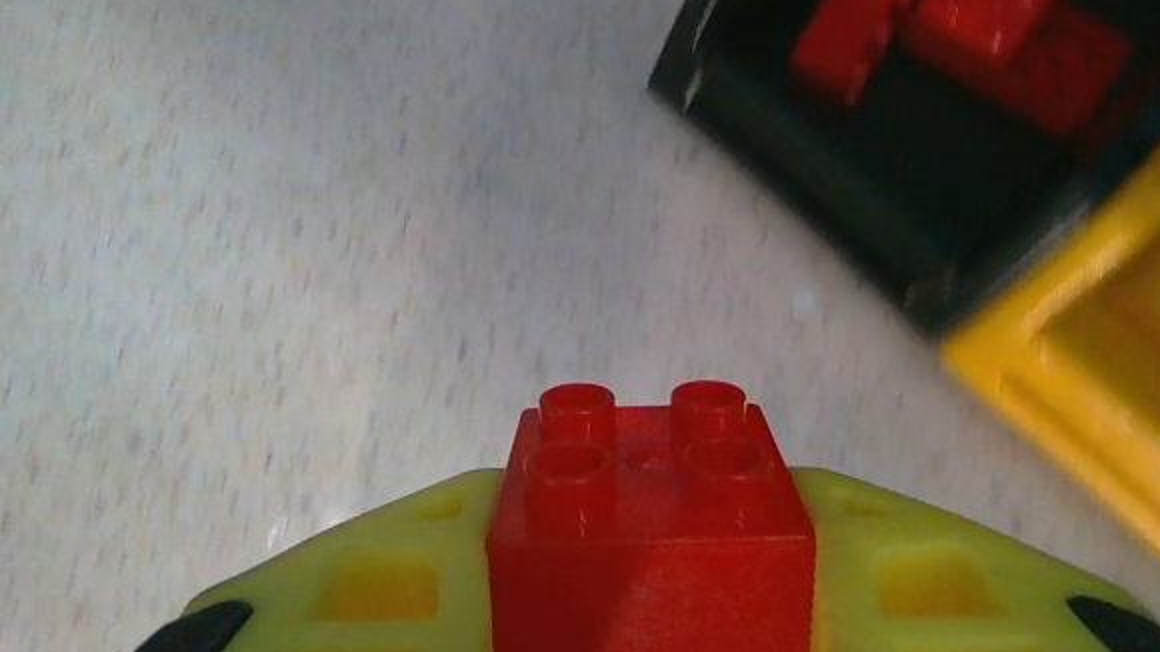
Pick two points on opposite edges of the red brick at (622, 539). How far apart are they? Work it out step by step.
True size: about 2.9 cm
Endpoints: (489, 539), (815, 539)
Apparent size = 815 - 489 = 326 px
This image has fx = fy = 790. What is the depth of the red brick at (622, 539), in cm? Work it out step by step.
Distance from the camera = focal length * true size / apparent size = 790 * 2.9 / 326 = 7.0 cm
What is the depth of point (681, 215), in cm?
27.3
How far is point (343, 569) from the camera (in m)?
0.067
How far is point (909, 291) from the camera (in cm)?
22.5
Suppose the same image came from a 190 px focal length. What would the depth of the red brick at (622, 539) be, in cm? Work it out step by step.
Distance from the camera = focal length * true size / apparent size = 190 * 2.9 / 326 = 1.7 cm
